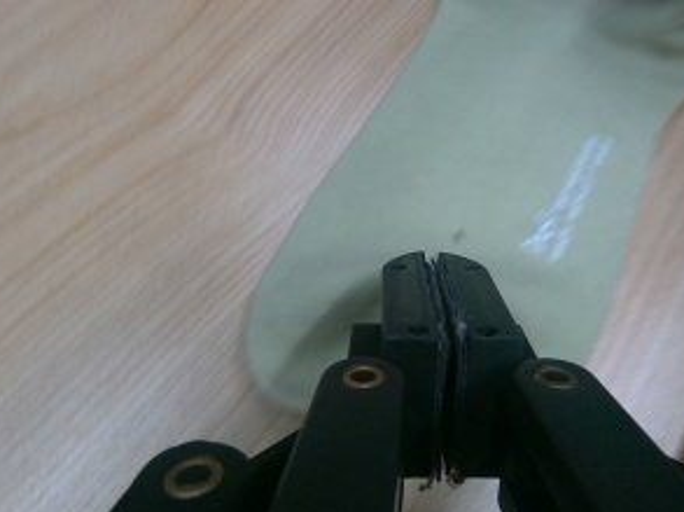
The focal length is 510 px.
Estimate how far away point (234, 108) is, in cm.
14.3
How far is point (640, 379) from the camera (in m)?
0.122
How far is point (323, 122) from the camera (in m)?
0.144
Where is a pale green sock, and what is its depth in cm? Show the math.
Position in the image: (491, 169)
Endpoints: (370, 124), (623, 254)
Size in the image = √((623 − 370)² + (254 − 124)²) = 284 px
True size ≈ 7.8 cm
Distance = focal length × true size / size in the image = 510 × 7.8 / 284 = 14.0 cm
